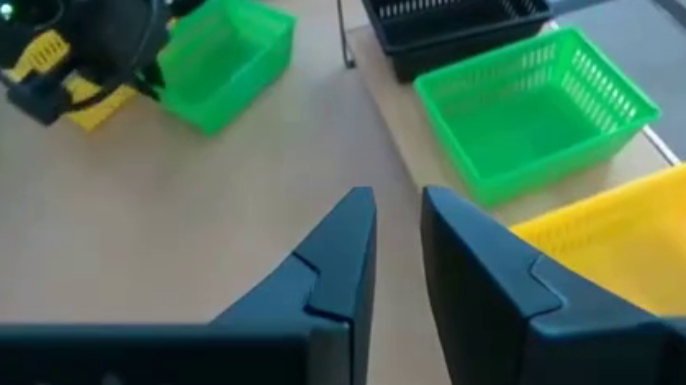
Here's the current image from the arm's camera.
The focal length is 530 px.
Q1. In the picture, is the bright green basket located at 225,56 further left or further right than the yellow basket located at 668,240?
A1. left

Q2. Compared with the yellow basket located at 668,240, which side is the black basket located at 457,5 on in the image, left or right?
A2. left

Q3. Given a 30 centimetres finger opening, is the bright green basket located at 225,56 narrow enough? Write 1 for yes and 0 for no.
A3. 1

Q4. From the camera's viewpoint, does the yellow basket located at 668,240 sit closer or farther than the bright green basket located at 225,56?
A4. closer

